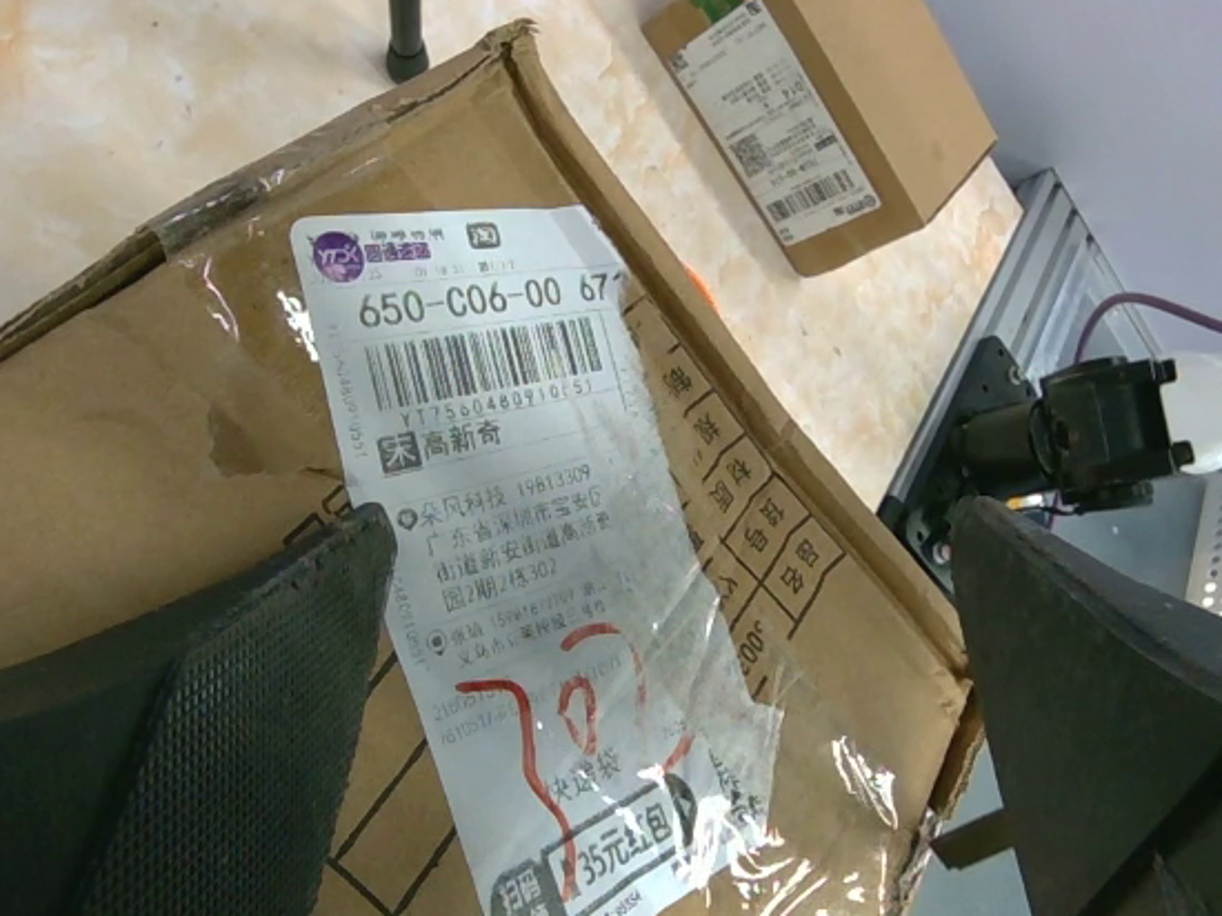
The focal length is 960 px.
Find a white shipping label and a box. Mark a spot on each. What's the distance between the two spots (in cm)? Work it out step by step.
White shipping label: at (738, 70), depth ≈ 52.6 cm
Box: at (798, 41), depth ≈ 49.6 cm
Difference across the image ≈ 2.9 cm
Depth difference = 52.6 − 49.6 = 3.0 cm
Straight-line distance = √(difference across the image² + depth difference²) = √(2.9² + 3.0²) = 4.2 cm
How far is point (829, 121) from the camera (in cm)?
51.3
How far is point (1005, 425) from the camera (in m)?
0.617
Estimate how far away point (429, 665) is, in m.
0.149
